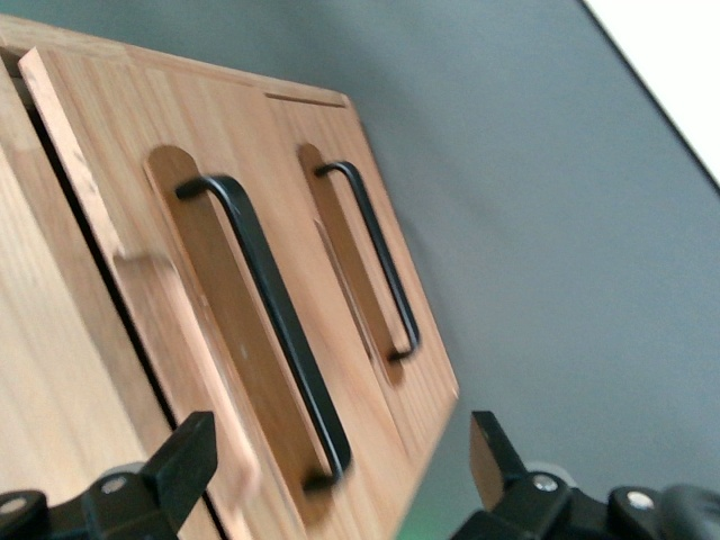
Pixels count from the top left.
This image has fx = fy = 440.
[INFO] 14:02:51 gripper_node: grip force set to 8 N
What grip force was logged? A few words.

8 N

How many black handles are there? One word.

Two

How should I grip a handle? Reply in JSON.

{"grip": "close the fingers around the middle of the bar", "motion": "pull gently and steadily"}

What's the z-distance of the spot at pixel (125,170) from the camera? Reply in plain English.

The camera is 0.178m from the spot at pixel (125,170).

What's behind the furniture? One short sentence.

There is a plain grey surface behind it.

